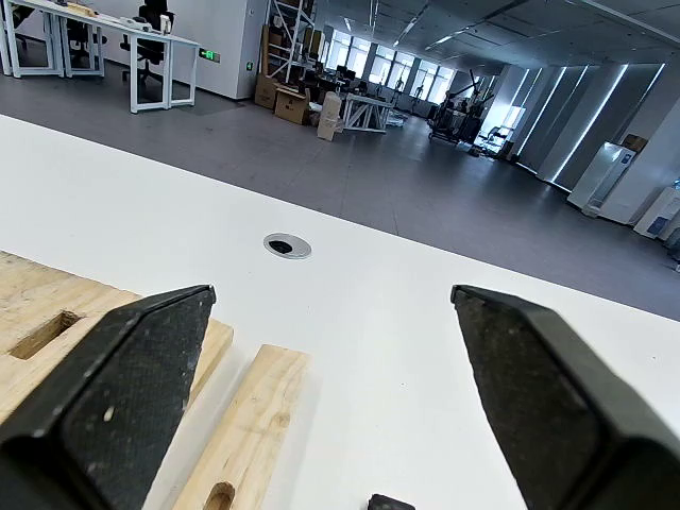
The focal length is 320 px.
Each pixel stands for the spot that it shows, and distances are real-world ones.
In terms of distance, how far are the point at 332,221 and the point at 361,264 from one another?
11.3cm

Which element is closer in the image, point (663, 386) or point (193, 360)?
point (193, 360)

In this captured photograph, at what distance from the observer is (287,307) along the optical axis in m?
0.296

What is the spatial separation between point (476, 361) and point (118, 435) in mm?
81

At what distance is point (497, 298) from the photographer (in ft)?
0.265

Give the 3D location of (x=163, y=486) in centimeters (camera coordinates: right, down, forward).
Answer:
(-8.5, 10.4, 16.0)

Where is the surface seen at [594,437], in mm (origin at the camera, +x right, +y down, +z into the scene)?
(40, 25, 49)

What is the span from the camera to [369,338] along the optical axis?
29.2 centimetres

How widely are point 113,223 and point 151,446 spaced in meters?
0.332

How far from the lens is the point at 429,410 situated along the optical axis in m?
0.244

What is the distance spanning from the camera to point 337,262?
386mm

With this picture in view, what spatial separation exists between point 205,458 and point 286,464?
49 millimetres

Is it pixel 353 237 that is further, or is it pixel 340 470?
pixel 353 237

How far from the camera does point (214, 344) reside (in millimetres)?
214

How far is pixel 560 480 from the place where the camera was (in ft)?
0.182

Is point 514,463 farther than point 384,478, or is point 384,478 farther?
point 384,478

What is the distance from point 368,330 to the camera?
30.0cm

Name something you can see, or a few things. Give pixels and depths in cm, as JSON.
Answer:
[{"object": "slotted leg", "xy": [250, 425], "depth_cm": 17.5}]
